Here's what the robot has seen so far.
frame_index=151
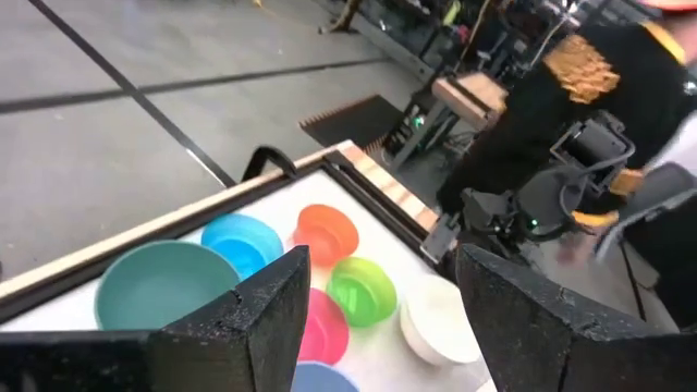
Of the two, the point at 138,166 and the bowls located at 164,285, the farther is the point at 138,166.
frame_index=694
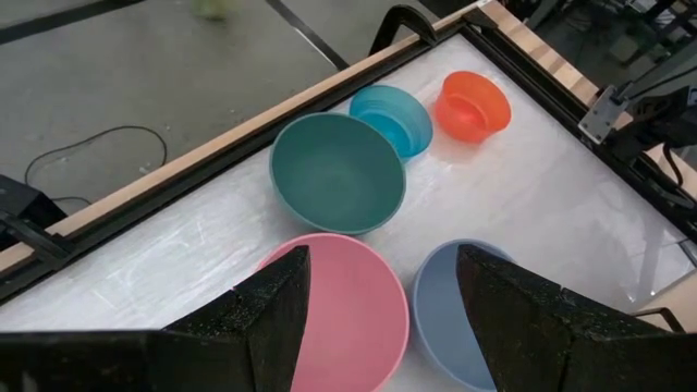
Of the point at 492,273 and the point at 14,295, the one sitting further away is the point at 14,295.
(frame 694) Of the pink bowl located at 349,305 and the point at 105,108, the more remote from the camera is the point at 105,108.
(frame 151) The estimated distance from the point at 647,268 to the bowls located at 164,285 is four hundred eighty-six centimetres.
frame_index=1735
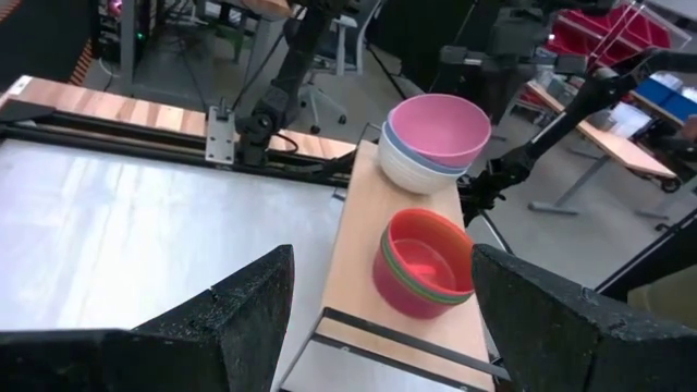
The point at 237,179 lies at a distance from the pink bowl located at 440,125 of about thirty-nine centimetres.
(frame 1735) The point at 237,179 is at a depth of sixty-eight centimetres.
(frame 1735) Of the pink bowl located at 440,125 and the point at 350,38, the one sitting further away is the point at 350,38.
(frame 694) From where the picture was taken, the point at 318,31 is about one hundred seventy centimetres away.
